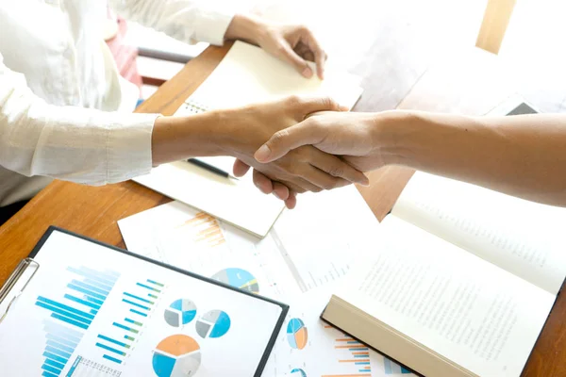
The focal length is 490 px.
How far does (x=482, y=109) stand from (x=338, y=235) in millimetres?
458

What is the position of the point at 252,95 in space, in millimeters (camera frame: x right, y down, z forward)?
(-65, -197, 1051)

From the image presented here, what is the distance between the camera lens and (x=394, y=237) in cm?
83

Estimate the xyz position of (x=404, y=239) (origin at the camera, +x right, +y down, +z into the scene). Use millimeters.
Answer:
(202, 86, 825)

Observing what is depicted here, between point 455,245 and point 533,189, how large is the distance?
0.50 feet

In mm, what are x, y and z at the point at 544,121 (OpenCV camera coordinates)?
(420, -108, 793)

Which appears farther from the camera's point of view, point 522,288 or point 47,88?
point 47,88

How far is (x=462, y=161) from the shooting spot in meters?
0.83

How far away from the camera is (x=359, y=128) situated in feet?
2.90

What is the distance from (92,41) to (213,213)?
20.2 inches

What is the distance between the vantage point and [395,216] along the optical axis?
863 millimetres

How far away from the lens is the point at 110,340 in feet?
2.40

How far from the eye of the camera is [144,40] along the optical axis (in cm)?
206

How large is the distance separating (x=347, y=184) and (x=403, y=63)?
0.40 meters

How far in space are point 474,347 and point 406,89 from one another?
0.60 meters

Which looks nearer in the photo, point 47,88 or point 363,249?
point 363,249

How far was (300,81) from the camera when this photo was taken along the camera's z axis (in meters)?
1.09

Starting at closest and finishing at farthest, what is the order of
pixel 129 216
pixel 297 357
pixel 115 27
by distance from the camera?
pixel 297 357
pixel 129 216
pixel 115 27

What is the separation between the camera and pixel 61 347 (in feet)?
2.37

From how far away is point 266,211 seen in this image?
90cm

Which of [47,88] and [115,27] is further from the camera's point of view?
[115,27]

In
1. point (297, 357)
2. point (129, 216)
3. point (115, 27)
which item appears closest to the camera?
point (297, 357)

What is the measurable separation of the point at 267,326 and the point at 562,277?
478 millimetres
